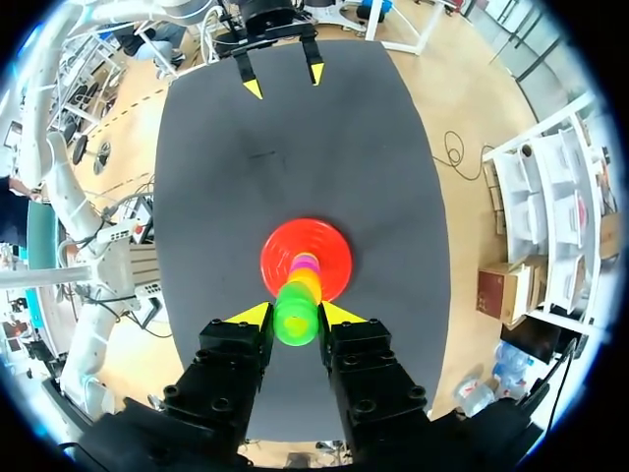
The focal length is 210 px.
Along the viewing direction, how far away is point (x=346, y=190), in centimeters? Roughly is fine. Somewhere near 39 cm.
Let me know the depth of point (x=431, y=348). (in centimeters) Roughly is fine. The depth is 36 cm.
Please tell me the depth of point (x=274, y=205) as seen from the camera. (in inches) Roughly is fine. Around 16 in.
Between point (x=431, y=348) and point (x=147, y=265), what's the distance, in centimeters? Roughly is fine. Best guess: 88 cm.
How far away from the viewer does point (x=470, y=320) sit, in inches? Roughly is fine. Its depth is about 40 in.
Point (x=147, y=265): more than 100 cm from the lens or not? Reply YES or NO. NO
